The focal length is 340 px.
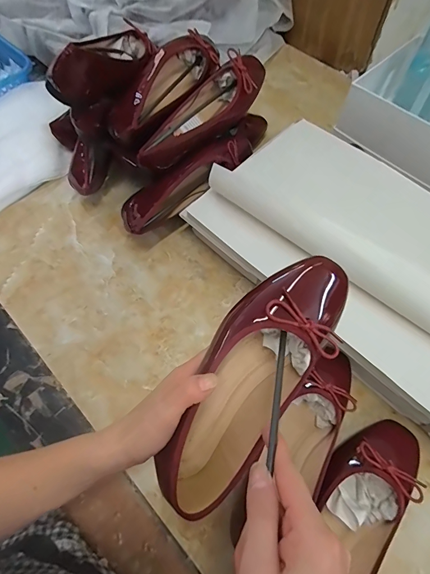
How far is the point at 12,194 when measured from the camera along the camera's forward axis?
1.823ft

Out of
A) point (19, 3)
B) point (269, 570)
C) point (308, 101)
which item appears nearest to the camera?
point (269, 570)

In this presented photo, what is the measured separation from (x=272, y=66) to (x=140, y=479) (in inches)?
31.82

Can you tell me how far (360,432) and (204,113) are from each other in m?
0.49

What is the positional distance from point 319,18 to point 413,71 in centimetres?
28.6

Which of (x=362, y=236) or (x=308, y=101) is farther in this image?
(x=308, y=101)

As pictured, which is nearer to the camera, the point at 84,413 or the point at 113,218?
the point at 84,413

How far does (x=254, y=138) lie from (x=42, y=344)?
47.7 centimetres

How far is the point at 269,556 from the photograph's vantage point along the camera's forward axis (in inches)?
7.28

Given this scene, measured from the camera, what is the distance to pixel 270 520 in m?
0.20

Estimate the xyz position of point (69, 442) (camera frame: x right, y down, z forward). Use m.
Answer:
(-0.130, 0.139, 0.302)

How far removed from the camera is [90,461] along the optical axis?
11.07 inches

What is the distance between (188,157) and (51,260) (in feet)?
0.86

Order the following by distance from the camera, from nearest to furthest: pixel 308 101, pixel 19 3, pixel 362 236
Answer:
pixel 362 236 → pixel 308 101 → pixel 19 3

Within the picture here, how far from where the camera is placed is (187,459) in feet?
1.04

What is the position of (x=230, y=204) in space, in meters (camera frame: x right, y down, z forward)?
(0.023, -0.119, 0.482)

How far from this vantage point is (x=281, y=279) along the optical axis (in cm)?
29.1

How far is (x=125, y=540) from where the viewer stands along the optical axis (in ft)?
1.21

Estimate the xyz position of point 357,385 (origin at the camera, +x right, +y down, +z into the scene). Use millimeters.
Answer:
(186, 128, 437)

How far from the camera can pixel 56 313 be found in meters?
0.48

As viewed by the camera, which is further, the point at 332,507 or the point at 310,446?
the point at 310,446

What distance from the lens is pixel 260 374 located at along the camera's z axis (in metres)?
0.32

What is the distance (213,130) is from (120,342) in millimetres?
336
